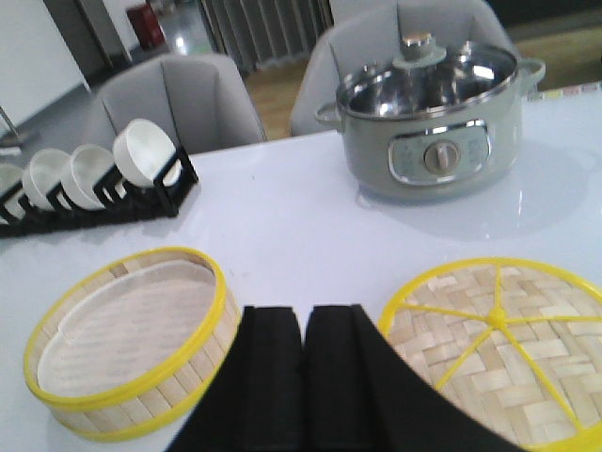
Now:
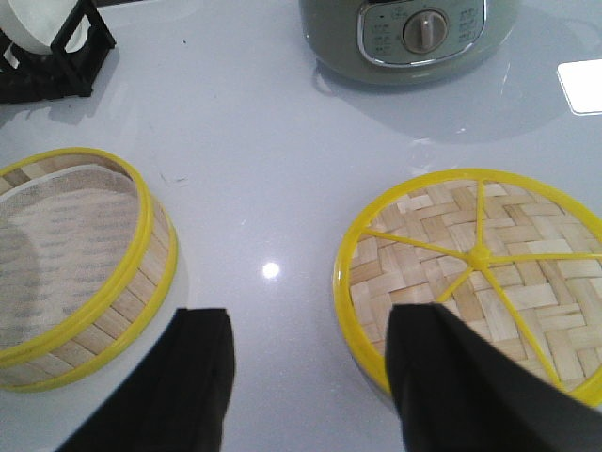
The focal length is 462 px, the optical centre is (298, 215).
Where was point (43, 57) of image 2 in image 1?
[143, 191]
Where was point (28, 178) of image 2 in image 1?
[127, 271]
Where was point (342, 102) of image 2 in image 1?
[380, 214]
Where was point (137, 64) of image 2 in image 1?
[214, 194]
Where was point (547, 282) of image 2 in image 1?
[559, 337]
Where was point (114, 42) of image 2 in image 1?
[197, 179]
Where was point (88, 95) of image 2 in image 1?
[175, 216]
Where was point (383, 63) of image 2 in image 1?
[410, 182]
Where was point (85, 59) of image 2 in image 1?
[176, 190]
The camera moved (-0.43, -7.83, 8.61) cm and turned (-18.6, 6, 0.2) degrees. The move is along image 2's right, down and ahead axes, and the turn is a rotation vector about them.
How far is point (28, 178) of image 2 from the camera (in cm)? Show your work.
In image 1: (127, 271)
Lens distortion: small
Without the rotation = (127, 271) rotated by (18.6, -6, -0.2) degrees = (66, 119)
Parallax in y = 119 - 178 = -59 px
Pixels from centre = 119 - 215 = -96 px
Depth = (focal length · move down - pixels from centre · move ahead) / parallax = (462 · (-7.83) - (-96) · 8.61) / (-59) = (-3617.46 - (-826.56)) / (-59) = -2790.9 / (-59) = 47.3 cm
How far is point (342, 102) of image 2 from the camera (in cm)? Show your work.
In image 1: (380, 214)
Lens distortion: small
Without the rotation = (380, 214) rotated by (18.6, -6, -0.2) degrees = (333, 59)
Parallax in y = 59 - 102 = -43 px
Pixels from centre = 59 - 215 = -156 px
Depth = (focal length · move down - pixels from centre · move ahead) / parallax = (462 · (-7.83) - (-156) · 8.61) / (-43) = (-3617.46 - (-1343.16)) / (-43) = -2274.3 / (-43) = 52.9 cm
